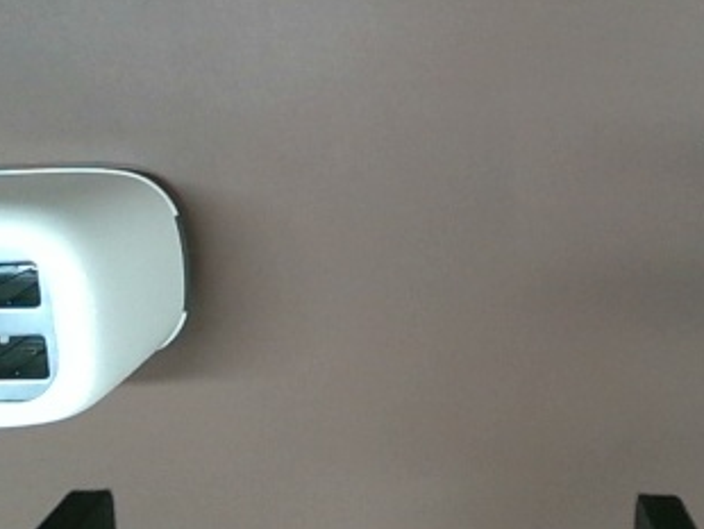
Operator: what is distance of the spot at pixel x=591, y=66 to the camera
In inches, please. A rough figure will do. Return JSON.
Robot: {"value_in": 23}
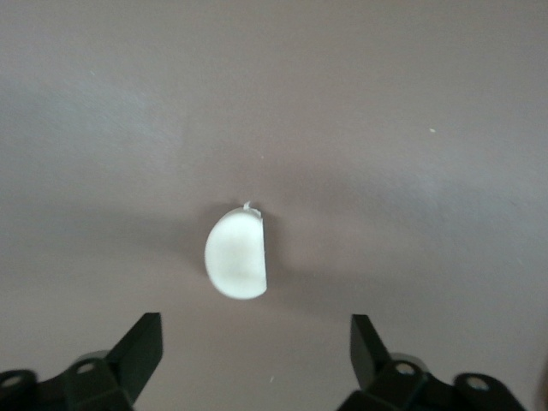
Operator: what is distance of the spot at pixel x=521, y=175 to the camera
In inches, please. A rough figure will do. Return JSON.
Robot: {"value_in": 11}
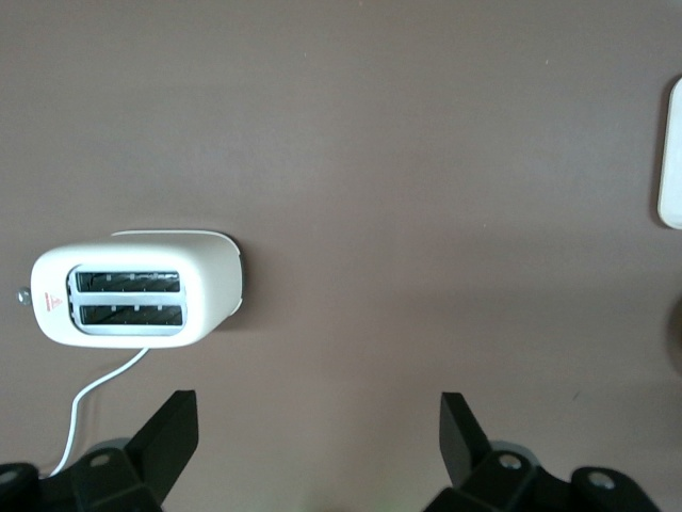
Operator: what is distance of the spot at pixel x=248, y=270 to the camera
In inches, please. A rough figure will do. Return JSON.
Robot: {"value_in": 26}
